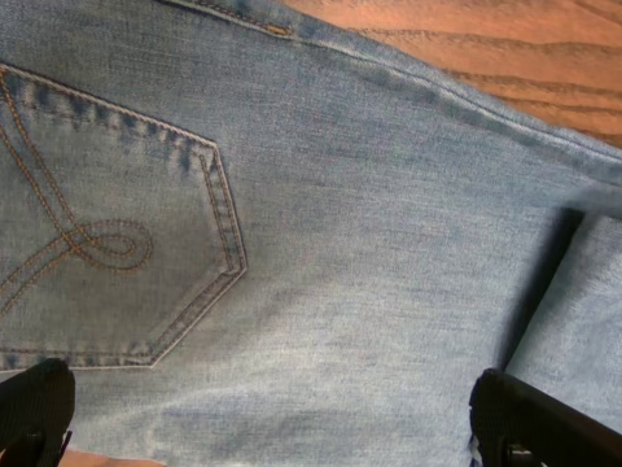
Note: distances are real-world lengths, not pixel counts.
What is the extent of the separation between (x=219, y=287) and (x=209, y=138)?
0.07 metres

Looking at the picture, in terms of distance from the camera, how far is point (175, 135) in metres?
0.18

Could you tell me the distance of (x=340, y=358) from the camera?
23.4 cm

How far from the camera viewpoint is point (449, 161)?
0.683 ft

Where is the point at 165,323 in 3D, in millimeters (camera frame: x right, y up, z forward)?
(-73, -45, 206)

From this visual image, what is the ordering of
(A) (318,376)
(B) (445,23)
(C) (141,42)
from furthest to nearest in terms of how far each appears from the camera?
1. (A) (318,376)
2. (B) (445,23)
3. (C) (141,42)

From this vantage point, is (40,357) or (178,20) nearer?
(178,20)

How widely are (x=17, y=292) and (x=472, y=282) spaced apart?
22.9 cm

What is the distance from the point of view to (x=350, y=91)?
7.36 inches

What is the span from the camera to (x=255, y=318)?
0.706 feet

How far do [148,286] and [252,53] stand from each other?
0.12m

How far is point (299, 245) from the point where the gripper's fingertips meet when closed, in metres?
0.12

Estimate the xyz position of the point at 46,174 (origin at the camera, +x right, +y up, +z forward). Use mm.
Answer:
(-114, 25, 171)

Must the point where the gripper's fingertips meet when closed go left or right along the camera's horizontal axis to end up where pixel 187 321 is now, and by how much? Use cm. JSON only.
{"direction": "left", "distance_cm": 5.4}

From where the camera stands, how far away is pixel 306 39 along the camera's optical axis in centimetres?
17.6

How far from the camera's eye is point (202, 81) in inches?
6.79

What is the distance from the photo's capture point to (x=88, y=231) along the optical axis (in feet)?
0.60

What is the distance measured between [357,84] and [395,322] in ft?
0.41

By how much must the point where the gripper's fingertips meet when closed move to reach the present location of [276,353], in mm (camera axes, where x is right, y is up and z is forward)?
(-10, -30, 130)

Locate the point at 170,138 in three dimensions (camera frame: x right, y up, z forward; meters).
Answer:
(-0.061, 0.041, 0.177)

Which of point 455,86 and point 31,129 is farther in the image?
point 455,86

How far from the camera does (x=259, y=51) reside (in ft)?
0.57

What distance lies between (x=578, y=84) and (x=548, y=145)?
0.098 feet

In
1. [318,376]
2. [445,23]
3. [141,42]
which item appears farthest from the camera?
[318,376]

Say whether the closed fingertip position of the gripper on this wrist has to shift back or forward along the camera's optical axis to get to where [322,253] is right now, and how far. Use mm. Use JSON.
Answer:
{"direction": "forward", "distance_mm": 116}

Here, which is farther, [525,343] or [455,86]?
[525,343]

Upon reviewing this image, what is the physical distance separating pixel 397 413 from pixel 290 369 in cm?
7.6
